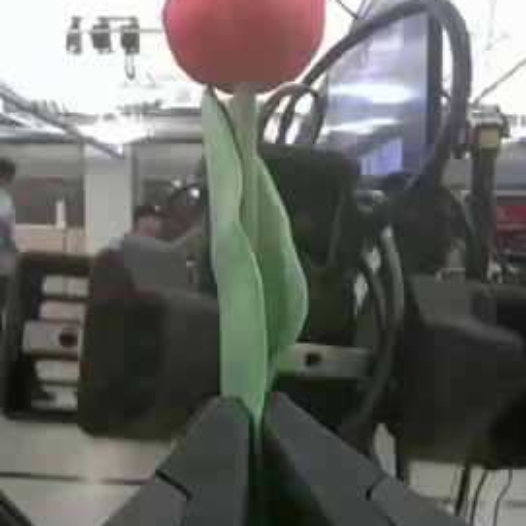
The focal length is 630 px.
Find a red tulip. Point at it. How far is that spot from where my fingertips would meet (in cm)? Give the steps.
Where the fingertips would meet: pixel (248, 415), depth ≈ 10.9 cm
Red tulip: pixel (245, 4), depth ≈ 10.6 cm
Ahead = object depth - fingertip depth = 10.6 - 10.9 = -0.3 cm
Right of the fingertips ≈ -0.1 cm
Down from the fingertips ≈ -7.0 cm
Distance = √(ahead² + right² + down²) = √((-0.3)² + (-0.1)² + (-7.0)²) = 7.0 cm
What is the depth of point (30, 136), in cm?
492.7
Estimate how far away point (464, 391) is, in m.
0.176
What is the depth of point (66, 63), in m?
4.820
